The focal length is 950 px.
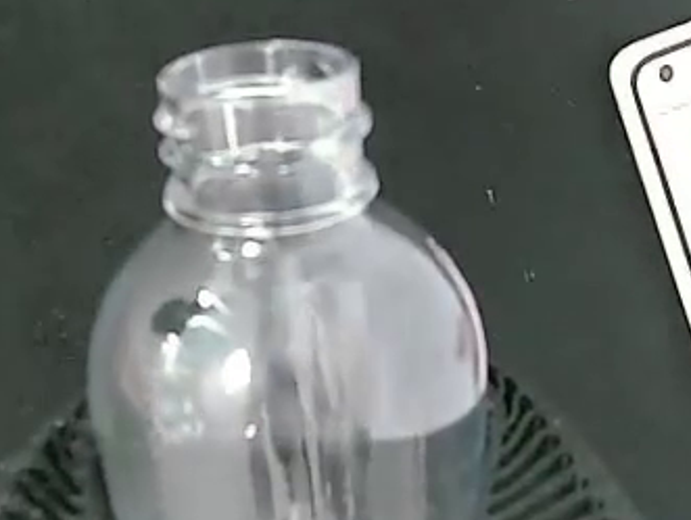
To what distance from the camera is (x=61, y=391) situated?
0.22 metres

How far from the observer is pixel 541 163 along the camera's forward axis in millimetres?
250

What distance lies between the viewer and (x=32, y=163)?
0.22 m

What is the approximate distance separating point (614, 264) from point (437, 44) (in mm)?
76

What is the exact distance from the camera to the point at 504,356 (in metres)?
0.25

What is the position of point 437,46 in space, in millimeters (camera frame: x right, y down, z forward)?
(23, -54, 242)

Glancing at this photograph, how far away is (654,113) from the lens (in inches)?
10.14

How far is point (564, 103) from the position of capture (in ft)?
0.83

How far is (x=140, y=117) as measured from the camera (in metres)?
0.22

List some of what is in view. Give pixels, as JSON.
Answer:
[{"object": "clear uncapped plastic bottle", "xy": [295, 389]}]

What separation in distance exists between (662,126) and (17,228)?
0.17m

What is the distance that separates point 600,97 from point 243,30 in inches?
3.83

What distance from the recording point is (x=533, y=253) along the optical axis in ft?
0.82

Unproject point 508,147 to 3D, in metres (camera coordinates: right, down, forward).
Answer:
(0.043, -0.029, 0.248)

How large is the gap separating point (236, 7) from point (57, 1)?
0.04 m
